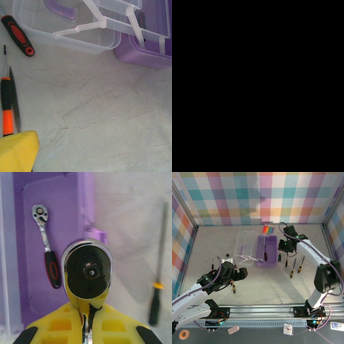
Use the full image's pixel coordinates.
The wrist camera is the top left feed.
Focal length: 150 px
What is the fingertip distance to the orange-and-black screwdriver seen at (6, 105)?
17.5 cm

